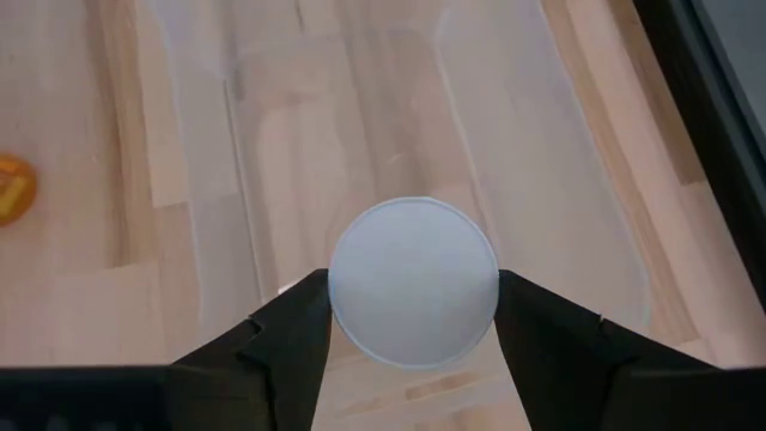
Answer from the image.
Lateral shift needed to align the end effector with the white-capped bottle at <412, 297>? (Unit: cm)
0.2 centimeters left

